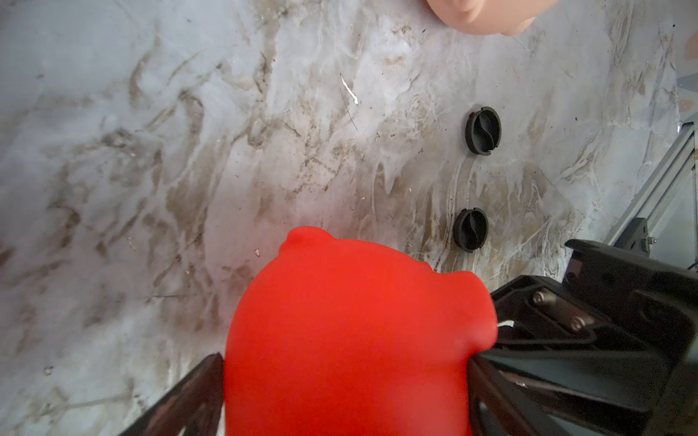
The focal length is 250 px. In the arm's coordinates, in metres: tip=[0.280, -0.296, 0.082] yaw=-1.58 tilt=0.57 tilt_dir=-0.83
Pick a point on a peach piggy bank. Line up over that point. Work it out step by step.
Peach piggy bank: pixel (357, 332)
Going straight down, the gripper lands at: (345, 365)
Gap right in the image ~ -0.003 m
Gap up in the image ~ 0.021 m
Image right, in the arm's axes = (cos(yaw), sin(yaw)) = (cos(-1.58), sin(-1.58)) = (-0.009, -1.000)
Image up, in the arm's axes = (-sin(yaw), cos(yaw)) = (1.000, -0.009)
Move = gap right * image right + gap up * image up = -0.003 * (-0.009, -1.000) + 0.021 * (1.000, -0.009) = (0.021, 0.003) m
Goal = tip + move = (0.280, -0.296) + (0.021, 0.003) = (0.301, -0.293) m
Length of the move = sqrt(0.021**2 + 0.003**2) = 0.021 m
Lined up already (within 0.02 m)? 0.021 >= 0.02, so no
